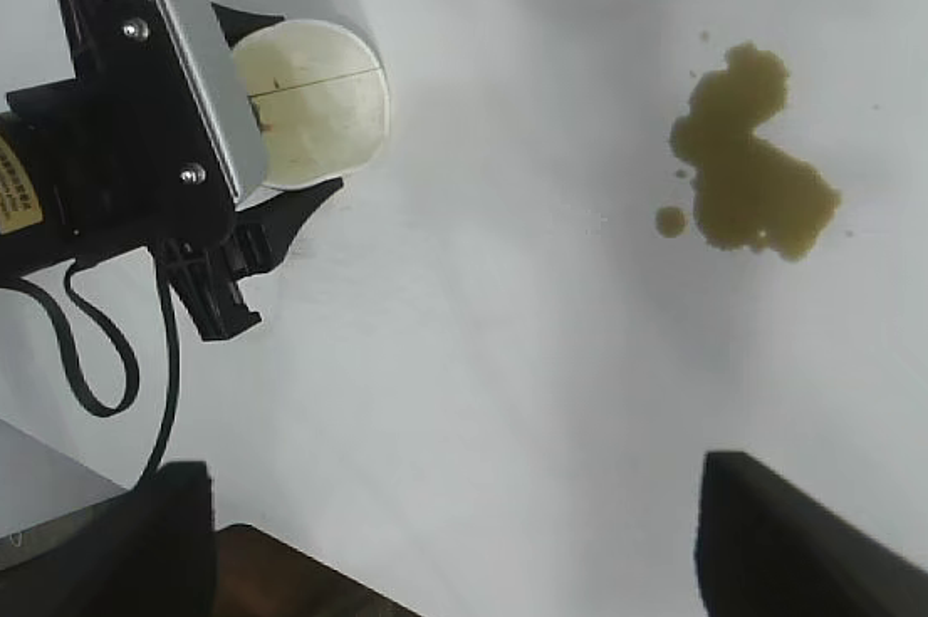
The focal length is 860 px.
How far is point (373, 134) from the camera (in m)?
0.40
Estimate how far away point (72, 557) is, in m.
0.09
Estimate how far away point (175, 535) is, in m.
0.10
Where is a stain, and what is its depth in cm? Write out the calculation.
Pixel: (754, 186)
Edge pixels: (710, 72), (790, 260)
Span in the image = sqrt((790 - 710)**2 + (260 - 72)**2) = 204 px
True span ~ 7.2 cm
Distance = focal length * true span / span in the image = 860 * 7.2 / 204 = 30.4 cm
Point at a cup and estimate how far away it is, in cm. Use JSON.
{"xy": [318, 99], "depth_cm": 37.9}
